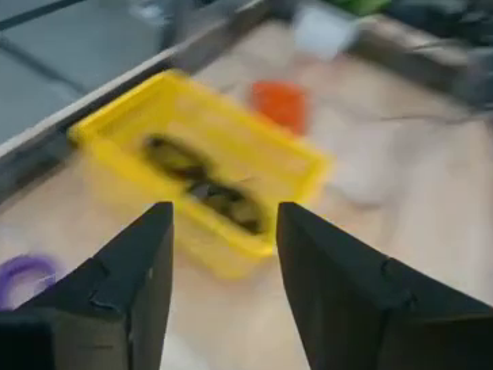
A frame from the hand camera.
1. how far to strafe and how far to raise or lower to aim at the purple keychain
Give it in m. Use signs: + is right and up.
[-0.110, -0.106]
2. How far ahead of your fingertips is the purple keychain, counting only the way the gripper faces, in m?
0.132
